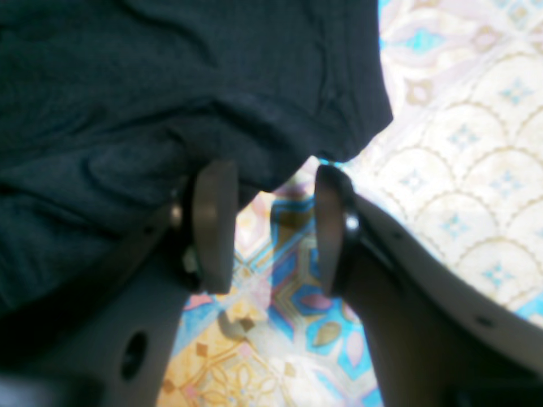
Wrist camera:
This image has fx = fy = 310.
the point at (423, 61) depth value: 14.6 centimetres
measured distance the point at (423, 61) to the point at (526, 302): 12.0 centimetres
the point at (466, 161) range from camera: 14.4 centimetres
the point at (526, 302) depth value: 14.0 centimetres
